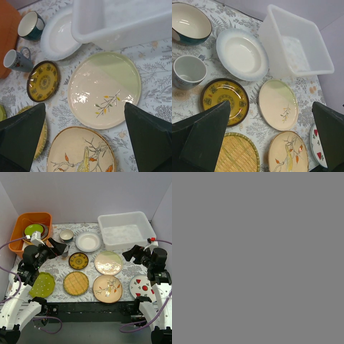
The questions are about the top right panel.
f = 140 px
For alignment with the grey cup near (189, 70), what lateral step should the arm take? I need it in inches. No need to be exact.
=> Maybe 8 in left.
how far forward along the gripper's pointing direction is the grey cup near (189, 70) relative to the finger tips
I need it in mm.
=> Approx. 173 mm.
